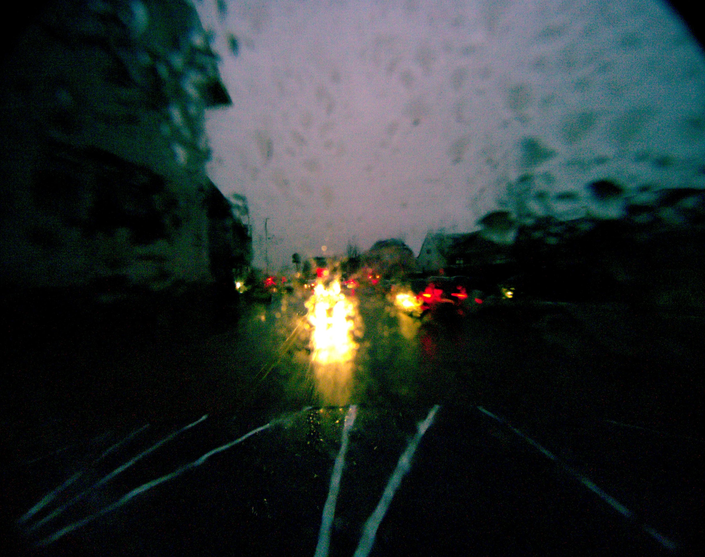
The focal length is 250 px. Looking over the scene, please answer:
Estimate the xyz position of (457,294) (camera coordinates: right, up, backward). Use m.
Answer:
(3.53, -0.46, -8.40)

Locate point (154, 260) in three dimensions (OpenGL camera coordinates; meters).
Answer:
(-4.01, 0.41, -4.98)

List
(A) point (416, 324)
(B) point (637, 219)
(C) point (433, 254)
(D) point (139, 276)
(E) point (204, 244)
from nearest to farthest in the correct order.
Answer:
(D) point (139, 276) < (E) point (204, 244) < (A) point (416, 324) < (B) point (637, 219) < (C) point (433, 254)

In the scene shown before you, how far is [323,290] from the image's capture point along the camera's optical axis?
1938 centimetres

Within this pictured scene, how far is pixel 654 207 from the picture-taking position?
1098 inches

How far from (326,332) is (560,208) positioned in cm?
951

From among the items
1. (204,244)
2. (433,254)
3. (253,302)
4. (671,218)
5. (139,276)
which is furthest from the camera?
(433,254)

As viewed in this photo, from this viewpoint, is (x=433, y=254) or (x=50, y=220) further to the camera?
(x=433, y=254)

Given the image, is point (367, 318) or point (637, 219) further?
point (637, 219)

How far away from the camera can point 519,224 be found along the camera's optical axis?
9.30 metres

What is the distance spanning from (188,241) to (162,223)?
0.69 meters

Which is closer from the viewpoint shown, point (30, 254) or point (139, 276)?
point (30, 254)

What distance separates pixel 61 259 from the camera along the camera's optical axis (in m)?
3.57

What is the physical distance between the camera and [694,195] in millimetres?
30333

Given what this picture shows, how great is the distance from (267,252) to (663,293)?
27559 millimetres

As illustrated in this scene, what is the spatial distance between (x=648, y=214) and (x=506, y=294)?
24.3m

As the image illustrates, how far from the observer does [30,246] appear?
325cm

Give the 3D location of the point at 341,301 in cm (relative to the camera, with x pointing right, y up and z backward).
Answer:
(-95, -156, -1922)

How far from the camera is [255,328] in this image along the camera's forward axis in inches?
332

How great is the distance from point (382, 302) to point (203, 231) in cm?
1322

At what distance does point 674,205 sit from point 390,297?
36086mm

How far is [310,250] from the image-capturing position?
169ft

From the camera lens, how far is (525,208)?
9.39m
